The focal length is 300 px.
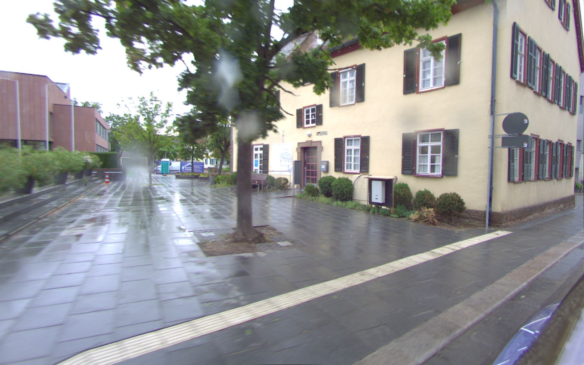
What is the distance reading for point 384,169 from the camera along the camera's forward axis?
476 inches

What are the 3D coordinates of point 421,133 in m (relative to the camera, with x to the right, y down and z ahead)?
(4.87, -1.60, 11.05)

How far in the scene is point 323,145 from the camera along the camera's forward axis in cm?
1472

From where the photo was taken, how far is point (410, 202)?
35.5ft

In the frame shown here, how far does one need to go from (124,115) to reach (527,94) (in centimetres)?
2107

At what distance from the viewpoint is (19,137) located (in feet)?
103

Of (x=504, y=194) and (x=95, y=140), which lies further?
(x=95, y=140)

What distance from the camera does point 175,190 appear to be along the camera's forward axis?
1617 cm

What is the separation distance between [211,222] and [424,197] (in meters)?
6.74

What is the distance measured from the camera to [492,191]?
8985 mm

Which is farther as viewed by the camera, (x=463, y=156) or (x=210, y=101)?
(x=463, y=156)

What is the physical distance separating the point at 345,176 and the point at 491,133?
5.41 m

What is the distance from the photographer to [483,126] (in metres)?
9.30

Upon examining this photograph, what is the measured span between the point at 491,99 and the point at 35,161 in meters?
14.3

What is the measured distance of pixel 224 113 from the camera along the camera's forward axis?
550 centimetres

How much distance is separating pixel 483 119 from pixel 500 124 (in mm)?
485

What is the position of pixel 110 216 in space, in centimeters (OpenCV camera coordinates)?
(-490, 100, 835)

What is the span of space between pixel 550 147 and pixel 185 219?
1449 centimetres

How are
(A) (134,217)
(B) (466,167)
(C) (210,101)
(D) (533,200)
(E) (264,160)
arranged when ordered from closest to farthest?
(C) (210,101), (A) (134,217), (B) (466,167), (D) (533,200), (E) (264,160)

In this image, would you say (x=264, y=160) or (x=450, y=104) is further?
(x=264, y=160)

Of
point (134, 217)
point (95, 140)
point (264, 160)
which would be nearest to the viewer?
point (134, 217)

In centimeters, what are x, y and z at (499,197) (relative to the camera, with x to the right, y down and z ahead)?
(630, 52, 900)

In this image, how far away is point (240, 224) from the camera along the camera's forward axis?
615cm
